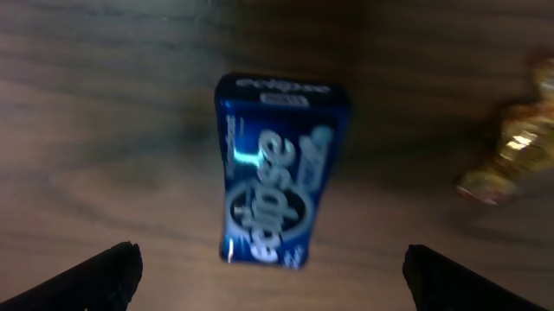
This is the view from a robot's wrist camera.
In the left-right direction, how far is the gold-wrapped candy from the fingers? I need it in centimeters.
About 9.0 centimetres to the right.

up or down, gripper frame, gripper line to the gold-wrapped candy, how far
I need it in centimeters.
Go 2.6 centimetres up.

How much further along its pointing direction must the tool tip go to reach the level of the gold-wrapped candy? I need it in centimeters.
Approximately 1.9 centimetres.

